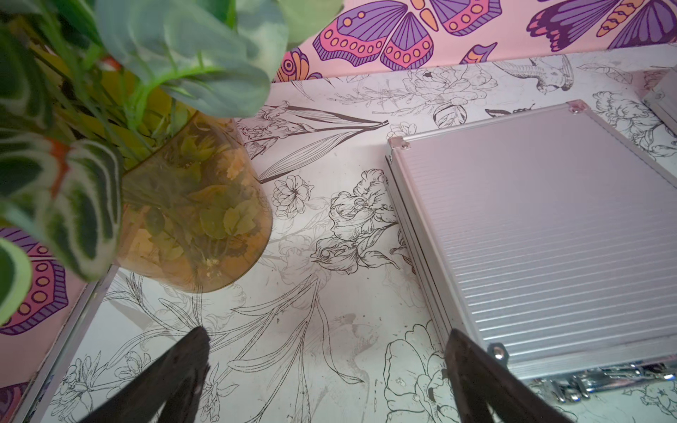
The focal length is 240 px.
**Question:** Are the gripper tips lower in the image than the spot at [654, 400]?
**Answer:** No

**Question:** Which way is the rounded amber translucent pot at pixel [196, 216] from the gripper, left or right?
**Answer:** Left

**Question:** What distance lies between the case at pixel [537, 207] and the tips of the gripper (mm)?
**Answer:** 202 mm

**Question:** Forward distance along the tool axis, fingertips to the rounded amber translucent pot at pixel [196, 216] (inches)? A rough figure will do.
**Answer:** 4 in

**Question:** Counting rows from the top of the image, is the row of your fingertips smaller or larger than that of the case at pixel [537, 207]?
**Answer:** Larger

